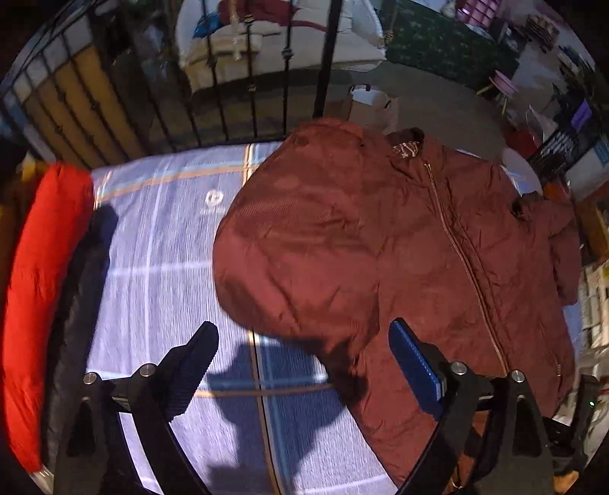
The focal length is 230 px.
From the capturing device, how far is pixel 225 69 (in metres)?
0.810

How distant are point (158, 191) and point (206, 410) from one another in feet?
1.073

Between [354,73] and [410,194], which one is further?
[354,73]

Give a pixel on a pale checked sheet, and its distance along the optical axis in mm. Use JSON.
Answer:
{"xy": [164, 244], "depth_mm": 285}

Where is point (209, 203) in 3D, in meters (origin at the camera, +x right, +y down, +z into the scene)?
(-0.137, -0.074, 0.314)

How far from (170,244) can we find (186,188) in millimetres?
95

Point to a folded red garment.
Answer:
(42, 274)

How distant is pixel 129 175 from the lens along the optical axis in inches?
12.88

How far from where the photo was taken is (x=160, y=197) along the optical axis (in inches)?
12.29

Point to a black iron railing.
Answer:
(213, 84)

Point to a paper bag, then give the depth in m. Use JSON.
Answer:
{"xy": [373, 107], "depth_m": 0.804}

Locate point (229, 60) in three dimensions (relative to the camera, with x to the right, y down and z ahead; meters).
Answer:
(-0.353, -0.923, 0.778)

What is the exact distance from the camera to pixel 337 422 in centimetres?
22.0

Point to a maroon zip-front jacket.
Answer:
(343,236)

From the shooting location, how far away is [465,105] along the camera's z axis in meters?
1.494

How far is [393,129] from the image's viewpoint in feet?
3.225

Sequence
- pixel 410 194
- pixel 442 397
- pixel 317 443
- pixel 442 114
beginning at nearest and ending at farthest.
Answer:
pixel 442 397 < pixel 317 443 < pixel 410 194 < pixel 442 114

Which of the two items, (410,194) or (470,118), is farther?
(470,118)

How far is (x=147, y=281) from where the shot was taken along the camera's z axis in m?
0.264

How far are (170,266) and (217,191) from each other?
0.425 feet

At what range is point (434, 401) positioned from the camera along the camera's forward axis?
0.063 m

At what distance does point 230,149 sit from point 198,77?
0.908m
